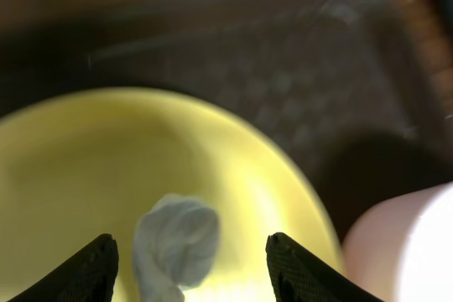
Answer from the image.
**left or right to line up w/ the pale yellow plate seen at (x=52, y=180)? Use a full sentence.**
The pale yellow plate seen at (x=52, y=180) is positioned to the gripper's left.

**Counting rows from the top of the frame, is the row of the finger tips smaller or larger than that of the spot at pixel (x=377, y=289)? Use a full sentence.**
The row number is smaller for the finger tips.

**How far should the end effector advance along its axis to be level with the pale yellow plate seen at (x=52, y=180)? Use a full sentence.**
The forward distance from the fingertips along the tool axis to the pale yellow plate seen at (x=52, y=180) is 3.2 cm.

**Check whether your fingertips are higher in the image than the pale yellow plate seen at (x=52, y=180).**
No.

